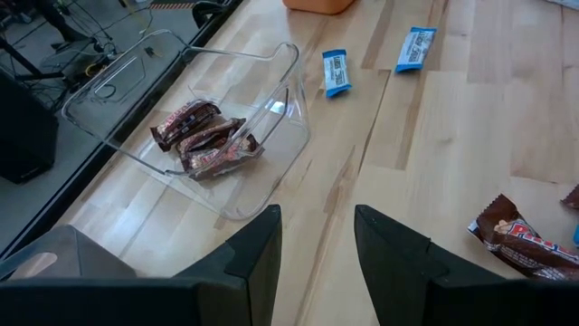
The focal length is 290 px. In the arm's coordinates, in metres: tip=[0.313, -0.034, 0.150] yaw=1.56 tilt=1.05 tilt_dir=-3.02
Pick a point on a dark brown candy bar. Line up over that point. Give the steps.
Dark brown candy bar: pixel (544, 261)
Going straight down, the gripper lands at: (349, 314)
Offset right in the picture: about 0.138 m
Offset up in the picture: about 0.021 m
Picture right, in the arm's axes = (cos(yaw), sin(yaw)) = (cos(1.56), sin(1.56)) = (0.011, 1.000)
Picture up, in the arm's axes = (-sin(yaw), cos(yaw)) = (-1.000, 0.011)
Move = offset right * picture right + offset up * picture up = 0.138 * (0.011, 1.000) + 0.021 * (-1.000, 0.011) = (-0.019, 0.138) m
Target = tip + move = (0.313, -0.034) + (-0.019, 0.138) = (0.294, 0.104) m
Distance to move = sqrt((-0.019)^2 + 0.138^2) = 0.139 m
Already lined up (within 0.02 m)? 0.139 >= 0.02, so no
